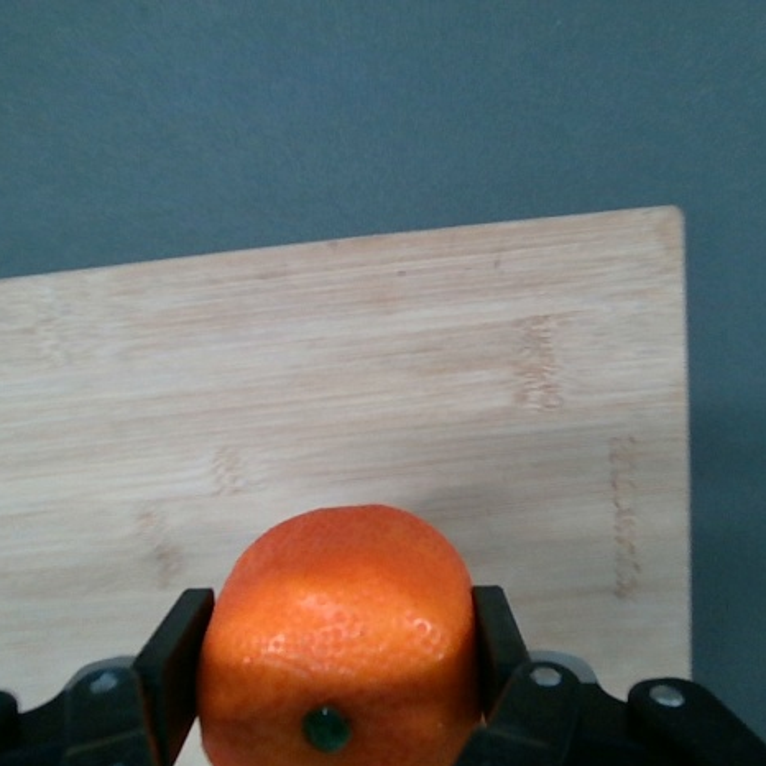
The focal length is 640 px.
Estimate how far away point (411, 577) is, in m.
0.136
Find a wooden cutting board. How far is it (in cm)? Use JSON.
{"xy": [78, 439], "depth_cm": 24.9}
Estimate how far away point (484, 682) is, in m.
0.133
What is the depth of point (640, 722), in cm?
10.4
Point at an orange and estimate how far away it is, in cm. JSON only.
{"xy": [337, 682], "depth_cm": 12.2}
